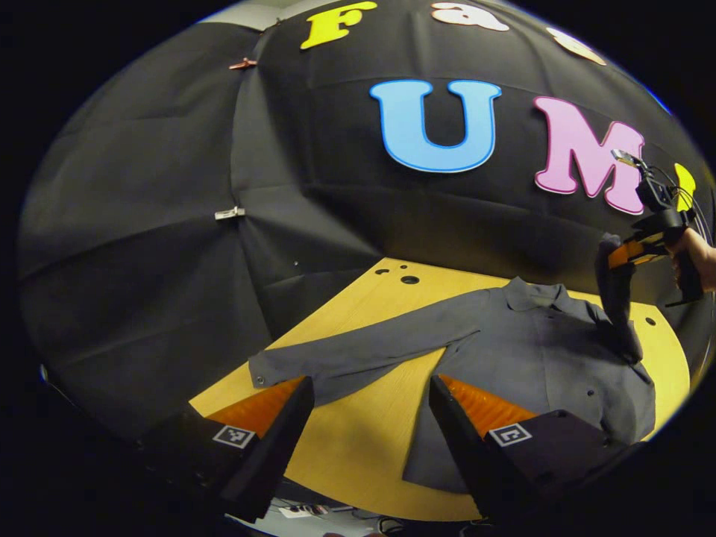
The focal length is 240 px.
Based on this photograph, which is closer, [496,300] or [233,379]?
[233,379]

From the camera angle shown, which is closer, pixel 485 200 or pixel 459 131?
pixel 459 131

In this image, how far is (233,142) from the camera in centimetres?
54.4

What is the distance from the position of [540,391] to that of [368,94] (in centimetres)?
81.8

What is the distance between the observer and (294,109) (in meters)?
0.57

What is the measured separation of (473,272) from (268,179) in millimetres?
717

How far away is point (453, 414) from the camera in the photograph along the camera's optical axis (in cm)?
9.6

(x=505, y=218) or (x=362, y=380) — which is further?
(x=505, y=218)

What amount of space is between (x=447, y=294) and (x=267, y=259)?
550 millimetres

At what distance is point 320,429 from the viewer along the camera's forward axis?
236 mm

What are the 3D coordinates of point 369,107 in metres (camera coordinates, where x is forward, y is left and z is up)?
(0.500, -0.024, 0.491)

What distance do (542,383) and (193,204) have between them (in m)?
0.89

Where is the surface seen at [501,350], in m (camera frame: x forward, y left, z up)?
(0.349, -0.257, -0.166)

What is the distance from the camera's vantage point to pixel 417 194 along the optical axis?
1.972 ft

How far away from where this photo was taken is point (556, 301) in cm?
44.4

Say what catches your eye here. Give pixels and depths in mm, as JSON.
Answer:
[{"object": "plain dark grey shirt", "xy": [535, 350], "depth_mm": 330}, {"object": "yellowish wooden table", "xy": [363, 440], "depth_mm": 215}]

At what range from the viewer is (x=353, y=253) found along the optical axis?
2.618 ft

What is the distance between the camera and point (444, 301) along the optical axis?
51.4 centimetres
